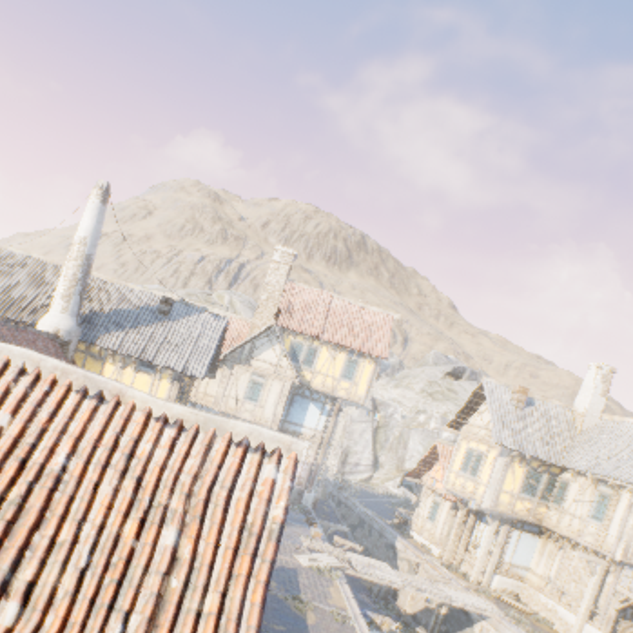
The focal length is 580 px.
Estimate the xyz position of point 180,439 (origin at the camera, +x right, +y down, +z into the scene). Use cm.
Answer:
(-147, 134, 596)

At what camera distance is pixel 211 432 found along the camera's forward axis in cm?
609

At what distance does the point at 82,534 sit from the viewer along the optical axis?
481cm

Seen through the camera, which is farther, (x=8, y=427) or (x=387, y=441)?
(x=387, y=441)

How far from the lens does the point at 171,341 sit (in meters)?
24.1

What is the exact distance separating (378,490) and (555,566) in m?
26.5

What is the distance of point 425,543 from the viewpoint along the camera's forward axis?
34449 millimetres

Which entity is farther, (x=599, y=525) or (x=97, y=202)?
(x=599, y=525)

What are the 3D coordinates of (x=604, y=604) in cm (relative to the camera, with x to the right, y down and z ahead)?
(1165, 1199, 2461)

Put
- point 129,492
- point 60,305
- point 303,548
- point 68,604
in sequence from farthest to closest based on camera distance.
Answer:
point 303,548
point 60,305
point 129,492
point 68,604

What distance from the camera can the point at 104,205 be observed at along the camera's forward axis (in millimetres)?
23059

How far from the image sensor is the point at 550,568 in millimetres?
27904

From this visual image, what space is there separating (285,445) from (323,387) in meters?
28.9

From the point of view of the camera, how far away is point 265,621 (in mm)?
15654

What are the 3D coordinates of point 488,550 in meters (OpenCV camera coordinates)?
(8.40, 11.79, 29.26)

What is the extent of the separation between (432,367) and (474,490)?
4988 centimetres

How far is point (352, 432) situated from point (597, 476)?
4579 cm

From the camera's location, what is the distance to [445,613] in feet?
89.6

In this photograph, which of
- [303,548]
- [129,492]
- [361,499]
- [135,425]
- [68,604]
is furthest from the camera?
[361,499]

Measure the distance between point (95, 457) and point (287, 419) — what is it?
98.5 feet

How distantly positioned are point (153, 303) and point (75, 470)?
21262 millimetres

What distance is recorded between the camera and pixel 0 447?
5.18 m

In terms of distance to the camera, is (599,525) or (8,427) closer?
(8,427)
